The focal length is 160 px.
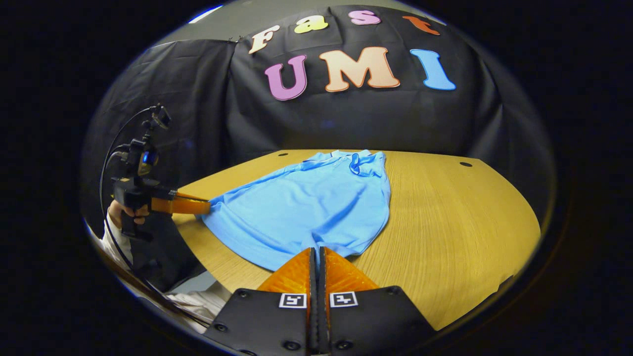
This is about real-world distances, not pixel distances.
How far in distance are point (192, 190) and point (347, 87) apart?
833mm

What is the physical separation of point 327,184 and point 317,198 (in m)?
0.07

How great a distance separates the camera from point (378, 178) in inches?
15.21

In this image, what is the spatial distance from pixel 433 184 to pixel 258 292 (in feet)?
1.38

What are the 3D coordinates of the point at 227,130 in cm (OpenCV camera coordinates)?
(-63.7, -41.6, 94.2)

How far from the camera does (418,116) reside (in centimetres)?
55.4

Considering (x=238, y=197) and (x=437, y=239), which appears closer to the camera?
(x=437, y=239)

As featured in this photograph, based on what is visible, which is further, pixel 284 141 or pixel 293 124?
pixel 284 141

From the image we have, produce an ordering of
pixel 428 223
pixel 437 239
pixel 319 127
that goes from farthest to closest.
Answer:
1. pixel 319 127
2. pixel 428 223
3. pixel 437 239

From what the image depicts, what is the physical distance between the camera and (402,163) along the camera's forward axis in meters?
0.48

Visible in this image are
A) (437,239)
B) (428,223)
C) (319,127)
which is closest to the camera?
(437,239)

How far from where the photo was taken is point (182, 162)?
0.68m

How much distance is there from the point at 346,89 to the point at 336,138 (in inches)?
11.84

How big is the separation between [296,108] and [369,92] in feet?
1.32

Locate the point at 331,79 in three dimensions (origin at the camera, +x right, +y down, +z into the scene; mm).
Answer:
(70, -582, 635)

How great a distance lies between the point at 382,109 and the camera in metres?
0.62

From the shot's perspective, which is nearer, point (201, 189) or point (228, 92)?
point (201, 189)

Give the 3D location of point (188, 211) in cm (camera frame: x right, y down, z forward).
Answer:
(-25.7, 6.7, 23.3)

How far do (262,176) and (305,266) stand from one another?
449 millimetres

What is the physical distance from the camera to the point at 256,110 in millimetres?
875

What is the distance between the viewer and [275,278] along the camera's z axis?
0.279 ft

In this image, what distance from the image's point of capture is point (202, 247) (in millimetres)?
189

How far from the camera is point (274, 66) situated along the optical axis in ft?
2.21
